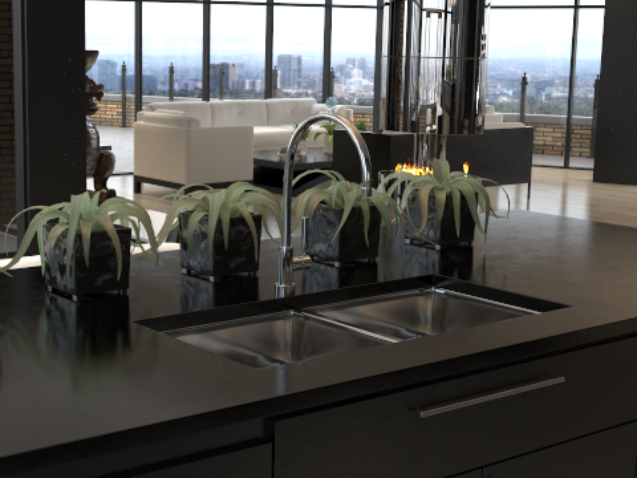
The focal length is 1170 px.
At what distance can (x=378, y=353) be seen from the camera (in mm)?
2188

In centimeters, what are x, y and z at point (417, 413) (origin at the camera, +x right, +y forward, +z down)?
(18, 214, 31)

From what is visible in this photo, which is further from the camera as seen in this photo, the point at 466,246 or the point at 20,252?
the point at 466,246

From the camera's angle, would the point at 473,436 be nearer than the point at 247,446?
No

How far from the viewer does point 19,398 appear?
1.84m

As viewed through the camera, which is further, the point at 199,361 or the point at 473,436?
the point at 473,436

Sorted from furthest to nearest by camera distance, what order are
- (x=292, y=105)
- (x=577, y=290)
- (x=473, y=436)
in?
1. (x=292, y=105)
2. (x=577, y=290)
3. (x=473, y=436)

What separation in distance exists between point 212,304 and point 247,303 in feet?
0.26

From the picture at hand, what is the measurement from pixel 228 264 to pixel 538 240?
3.50ft

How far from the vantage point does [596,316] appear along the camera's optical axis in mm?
2544

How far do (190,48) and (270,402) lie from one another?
12589 millimetres

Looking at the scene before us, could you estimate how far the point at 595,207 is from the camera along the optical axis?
39.0ft

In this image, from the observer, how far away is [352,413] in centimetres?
203

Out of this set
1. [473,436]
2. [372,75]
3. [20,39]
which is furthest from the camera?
[372,75]

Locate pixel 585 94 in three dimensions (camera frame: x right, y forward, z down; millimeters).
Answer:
(3348, 15162, -1814)

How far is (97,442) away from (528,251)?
185 cm

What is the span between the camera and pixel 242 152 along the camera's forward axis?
1175cm

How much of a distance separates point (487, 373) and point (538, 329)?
212mm

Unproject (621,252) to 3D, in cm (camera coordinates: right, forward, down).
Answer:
(83, 331, 4)

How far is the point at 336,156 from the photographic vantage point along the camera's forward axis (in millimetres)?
11532

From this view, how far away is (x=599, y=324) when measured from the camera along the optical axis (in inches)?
97.4

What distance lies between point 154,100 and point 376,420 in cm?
1217

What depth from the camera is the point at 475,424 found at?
2.25m
